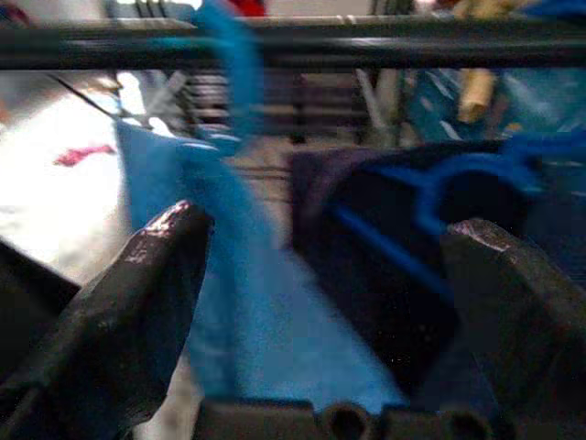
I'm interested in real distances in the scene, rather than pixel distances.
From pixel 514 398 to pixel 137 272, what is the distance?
77 mm

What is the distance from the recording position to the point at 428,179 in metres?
0.24

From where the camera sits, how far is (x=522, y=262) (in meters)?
0.07

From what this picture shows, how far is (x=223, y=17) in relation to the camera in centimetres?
13.8

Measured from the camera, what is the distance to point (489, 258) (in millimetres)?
80

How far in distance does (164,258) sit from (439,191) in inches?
8.12

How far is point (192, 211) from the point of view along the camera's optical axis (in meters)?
0.09

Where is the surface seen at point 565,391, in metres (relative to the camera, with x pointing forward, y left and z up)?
(0.062, -0.046, -0.031)

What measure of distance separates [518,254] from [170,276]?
0.236 feet

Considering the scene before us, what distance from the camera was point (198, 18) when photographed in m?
0.14

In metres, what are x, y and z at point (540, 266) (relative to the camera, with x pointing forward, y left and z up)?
(0.072, -0.049, -0.011)

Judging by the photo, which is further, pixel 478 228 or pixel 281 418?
pixel 478 228

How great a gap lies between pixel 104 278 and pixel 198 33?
0.11 meters

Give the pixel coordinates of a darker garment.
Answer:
[366,284]

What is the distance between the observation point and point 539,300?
0.07 meters

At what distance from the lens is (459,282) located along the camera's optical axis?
9.3 centimetres

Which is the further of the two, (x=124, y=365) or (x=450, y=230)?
(x=450, y=230)
